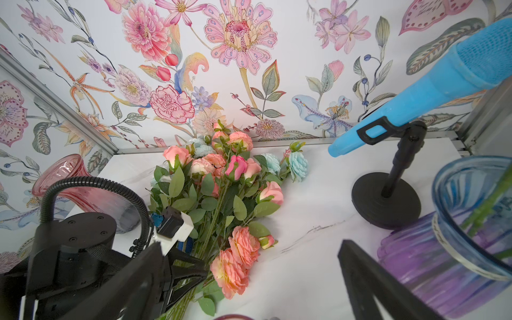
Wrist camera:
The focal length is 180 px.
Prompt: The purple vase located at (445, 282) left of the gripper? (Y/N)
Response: N

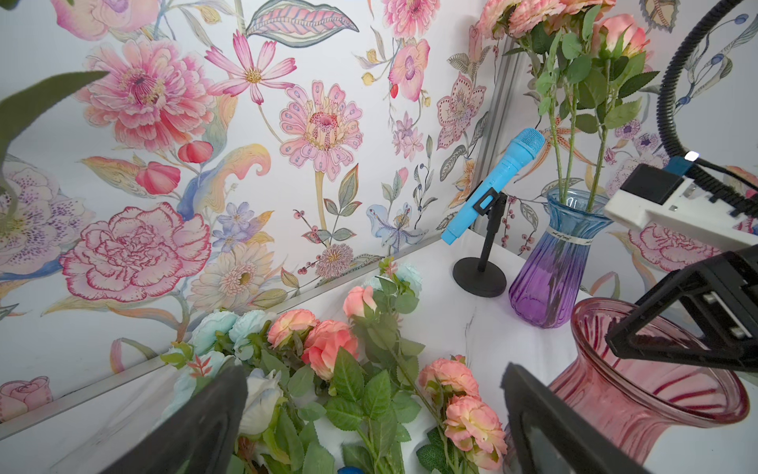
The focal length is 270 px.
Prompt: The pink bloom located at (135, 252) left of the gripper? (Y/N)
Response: Y

